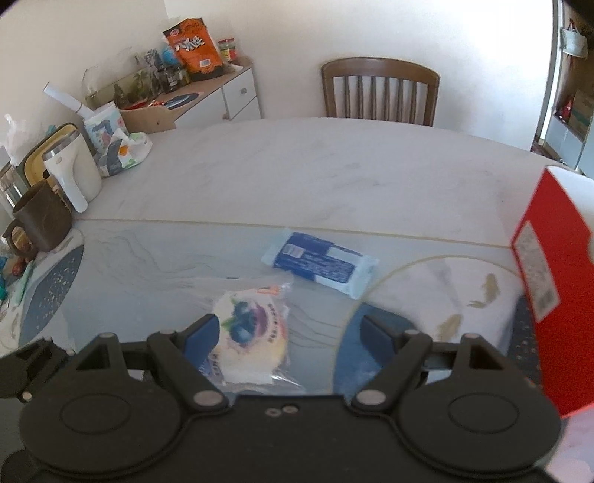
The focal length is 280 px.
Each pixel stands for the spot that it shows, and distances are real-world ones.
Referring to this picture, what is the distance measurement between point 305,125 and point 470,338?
0.480 metres

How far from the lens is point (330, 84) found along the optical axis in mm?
907

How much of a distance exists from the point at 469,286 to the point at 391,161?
221 mm

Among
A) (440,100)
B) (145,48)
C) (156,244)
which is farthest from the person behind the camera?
(440,100)

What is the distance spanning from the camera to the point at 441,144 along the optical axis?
1.292 feet

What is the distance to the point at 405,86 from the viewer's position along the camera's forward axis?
86.4 cm

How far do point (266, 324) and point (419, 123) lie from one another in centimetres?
108.4

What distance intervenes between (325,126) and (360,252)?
30.2cm

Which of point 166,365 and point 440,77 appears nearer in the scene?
point 166,365

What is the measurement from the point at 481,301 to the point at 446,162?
9.46 inches

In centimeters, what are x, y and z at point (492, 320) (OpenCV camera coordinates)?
(18.3, 6.0, 19.7)

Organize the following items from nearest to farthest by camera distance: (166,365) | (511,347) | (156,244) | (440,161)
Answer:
(166,365) < (511,347) < (156,244) < (440,161)

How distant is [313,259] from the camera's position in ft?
0.823

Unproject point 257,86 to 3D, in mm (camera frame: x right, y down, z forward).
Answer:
(-147, -723, 1029)

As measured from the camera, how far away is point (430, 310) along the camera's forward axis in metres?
0.216

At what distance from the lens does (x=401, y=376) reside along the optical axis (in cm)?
6.4

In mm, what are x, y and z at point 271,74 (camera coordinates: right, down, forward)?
(-84, -747, 980)

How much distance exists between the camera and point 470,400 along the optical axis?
4.7cm

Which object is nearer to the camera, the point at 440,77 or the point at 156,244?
the point at 156,244

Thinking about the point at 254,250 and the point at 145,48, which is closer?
the point at 254,250

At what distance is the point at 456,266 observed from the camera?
0.241 metres

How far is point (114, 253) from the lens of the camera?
31.5 centimetres

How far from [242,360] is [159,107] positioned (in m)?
0.632
